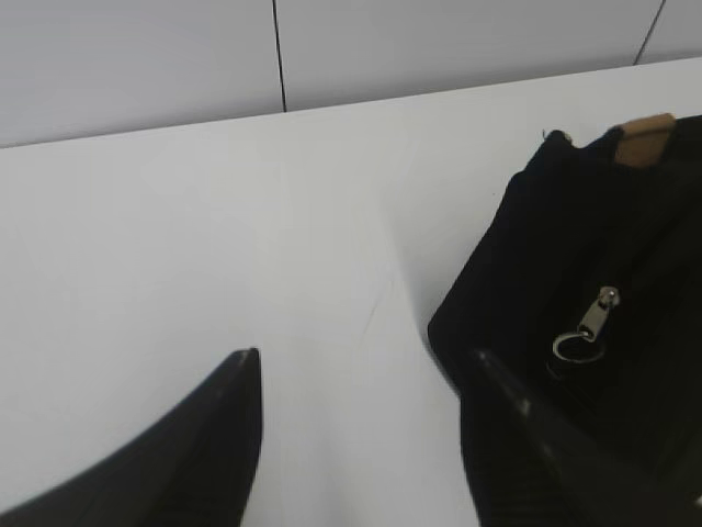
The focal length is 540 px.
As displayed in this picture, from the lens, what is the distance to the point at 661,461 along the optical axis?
211 millimetres

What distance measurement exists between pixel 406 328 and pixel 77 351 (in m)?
0.217

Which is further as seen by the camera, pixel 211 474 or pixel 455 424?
pixel 455 424

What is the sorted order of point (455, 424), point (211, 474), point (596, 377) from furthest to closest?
1. point (455, 424)
2. point (596, 377)
3. point (211, 474)

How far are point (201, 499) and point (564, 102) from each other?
526mm

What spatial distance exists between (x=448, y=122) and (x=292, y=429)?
31.3 cm

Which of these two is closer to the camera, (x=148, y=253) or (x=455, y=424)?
(x=455, y=424)

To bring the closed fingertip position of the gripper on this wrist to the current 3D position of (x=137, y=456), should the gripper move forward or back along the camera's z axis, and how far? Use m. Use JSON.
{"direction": "back", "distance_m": 0.044}

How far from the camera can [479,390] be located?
0.104m

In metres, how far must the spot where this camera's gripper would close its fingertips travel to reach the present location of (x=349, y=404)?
0.223

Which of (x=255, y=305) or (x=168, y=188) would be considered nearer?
(x=255, y=305)

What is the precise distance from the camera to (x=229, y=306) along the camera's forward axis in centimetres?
37.7

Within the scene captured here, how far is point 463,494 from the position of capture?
0.990 feet

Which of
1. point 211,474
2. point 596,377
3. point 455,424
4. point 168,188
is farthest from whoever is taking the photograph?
point 168,188

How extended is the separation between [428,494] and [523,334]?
0.352ft

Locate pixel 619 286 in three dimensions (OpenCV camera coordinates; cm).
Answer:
(11.2, 1.7, 22.6)

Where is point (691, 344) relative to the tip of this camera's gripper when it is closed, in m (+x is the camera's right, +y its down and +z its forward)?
(0.122, 0.004, 0.079)

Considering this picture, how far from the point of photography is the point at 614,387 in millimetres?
242

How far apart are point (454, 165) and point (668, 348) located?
281 millimetres

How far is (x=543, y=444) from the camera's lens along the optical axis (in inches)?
3.20

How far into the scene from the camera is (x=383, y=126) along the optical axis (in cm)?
49.7

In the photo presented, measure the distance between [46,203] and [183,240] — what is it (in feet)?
0.402

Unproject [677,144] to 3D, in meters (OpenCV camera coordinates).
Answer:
(0.129, -0.040, 0.215)

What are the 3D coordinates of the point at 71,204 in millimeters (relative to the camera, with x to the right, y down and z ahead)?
(-224, -33, 436)

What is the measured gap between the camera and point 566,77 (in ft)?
1.788

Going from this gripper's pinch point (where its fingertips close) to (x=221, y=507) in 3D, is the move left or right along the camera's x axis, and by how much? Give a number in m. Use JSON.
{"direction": "left", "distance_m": 0.024}

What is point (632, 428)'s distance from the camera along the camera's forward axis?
0.223 metres
